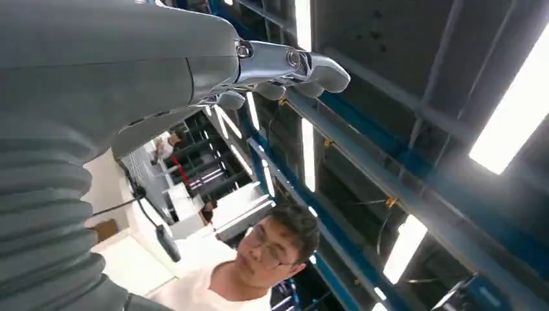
| the spot at 126,171 depth estimate | 21.4 inches. |
